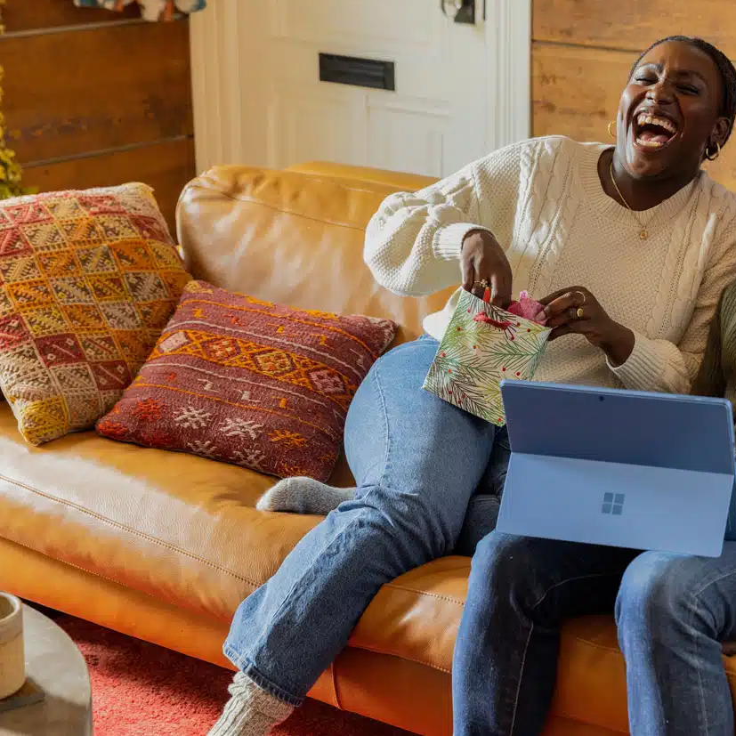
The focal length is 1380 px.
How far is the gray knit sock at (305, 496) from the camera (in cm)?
208.8
